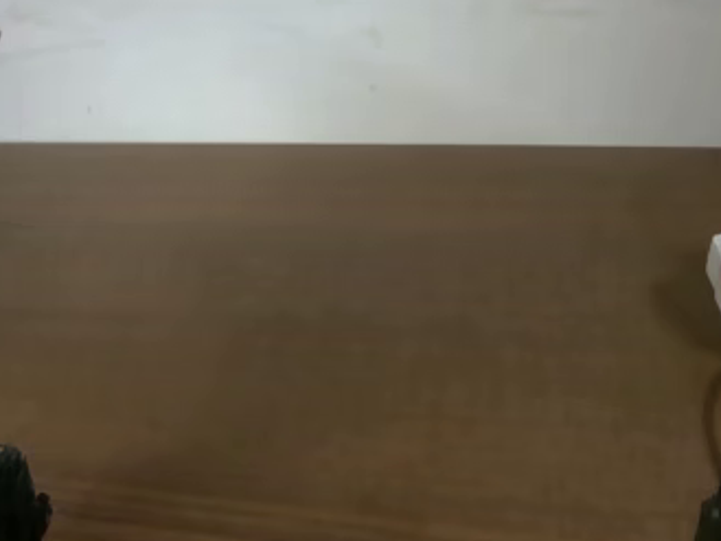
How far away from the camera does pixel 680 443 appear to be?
32.0 centimetres

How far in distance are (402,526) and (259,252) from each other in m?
0.238

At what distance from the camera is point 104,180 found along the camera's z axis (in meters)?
0.595

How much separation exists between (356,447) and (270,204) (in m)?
0.256

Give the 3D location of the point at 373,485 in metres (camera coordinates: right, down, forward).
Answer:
(0.006, 0.092, 0.311)

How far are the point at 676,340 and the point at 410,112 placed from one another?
31.3cm

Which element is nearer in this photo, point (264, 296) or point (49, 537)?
point (49, 537)

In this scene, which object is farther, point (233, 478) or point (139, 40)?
point (139, 40)

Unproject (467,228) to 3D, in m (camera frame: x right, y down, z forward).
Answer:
(0.075, -0.029, 0.494)

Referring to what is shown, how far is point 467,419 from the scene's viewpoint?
341mm

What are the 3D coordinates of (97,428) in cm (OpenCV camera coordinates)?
(-12.7, 7.6, 35.0)

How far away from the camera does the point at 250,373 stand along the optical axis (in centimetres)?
37.8

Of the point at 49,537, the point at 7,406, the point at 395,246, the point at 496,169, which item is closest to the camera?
the point at 49,537

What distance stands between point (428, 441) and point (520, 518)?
2.17 inches

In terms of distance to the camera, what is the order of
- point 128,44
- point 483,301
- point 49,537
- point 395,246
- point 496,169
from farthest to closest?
1. point 128,44
2. point 496,169
3. point 395,246
4. point 483,301
5. point 49,537

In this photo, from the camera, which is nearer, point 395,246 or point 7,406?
point 7,406

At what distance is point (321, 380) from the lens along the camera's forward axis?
371 millimetres

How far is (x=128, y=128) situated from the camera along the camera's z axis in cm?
65.3

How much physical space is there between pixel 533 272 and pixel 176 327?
8.60 inches

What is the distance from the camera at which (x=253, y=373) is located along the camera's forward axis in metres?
0.378

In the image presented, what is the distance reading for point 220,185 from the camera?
57.5 cm

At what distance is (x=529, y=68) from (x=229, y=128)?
0.268 meters

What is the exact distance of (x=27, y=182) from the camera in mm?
599
